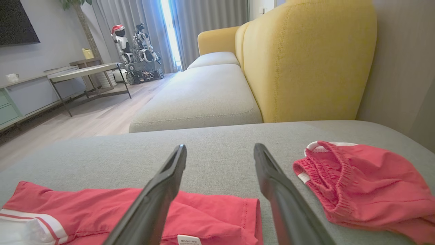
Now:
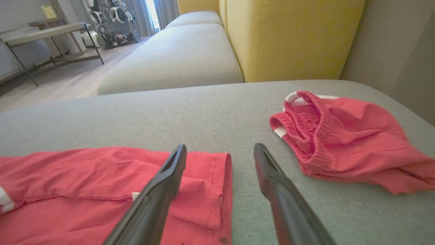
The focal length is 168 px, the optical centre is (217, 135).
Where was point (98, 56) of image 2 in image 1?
[127, 91]
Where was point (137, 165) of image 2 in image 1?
[176, 206]
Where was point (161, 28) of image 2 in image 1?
[182, 66]
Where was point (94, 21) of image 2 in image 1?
[125, 60]
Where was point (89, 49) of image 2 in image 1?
[119, 84]
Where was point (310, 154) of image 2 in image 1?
[334, 202]
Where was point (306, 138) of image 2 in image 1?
[329, 187]
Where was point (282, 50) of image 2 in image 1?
[298, 93]
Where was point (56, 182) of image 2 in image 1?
[105, 219]
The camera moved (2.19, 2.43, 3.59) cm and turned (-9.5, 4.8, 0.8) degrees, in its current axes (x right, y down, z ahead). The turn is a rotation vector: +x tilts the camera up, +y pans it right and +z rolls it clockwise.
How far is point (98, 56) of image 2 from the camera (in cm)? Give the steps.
Match in image 1: (127, 91)
Lens distortion: small
Without the rotation = (127, 91) rotated by (9.5, -4.8, -0.8) degrees = (101, 58)
Disparity in x = 101 − 98 = 3 px, too small to triangulate
Depth by eye ≈ 197.9 cm
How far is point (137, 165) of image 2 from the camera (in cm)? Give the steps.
Match in image 1: (176, 206)
Lens distortion: small
Without the rotation = (176, 206) rotated by (9.5, -4.8, -0.8) degrees = (164, 177)
Disparity in x = 164 − 137 = 27 px
Pixels from centre = 164 − 217 = -53 px
Depth = (focal length × move right − pixels from centre × move ahead) / disparity = (168 × 2.19 − (-53) × 3.59) / 27 = (367.92 − (-190.27)) / 27 = 558.19 / 27 = 20.7 cm
